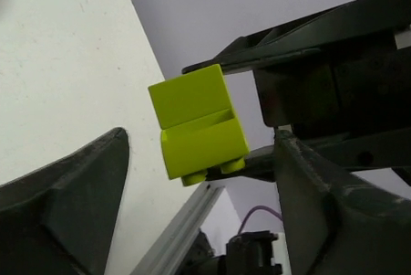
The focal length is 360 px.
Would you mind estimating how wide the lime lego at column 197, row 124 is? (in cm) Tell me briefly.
That'd be about 3.2 cm.
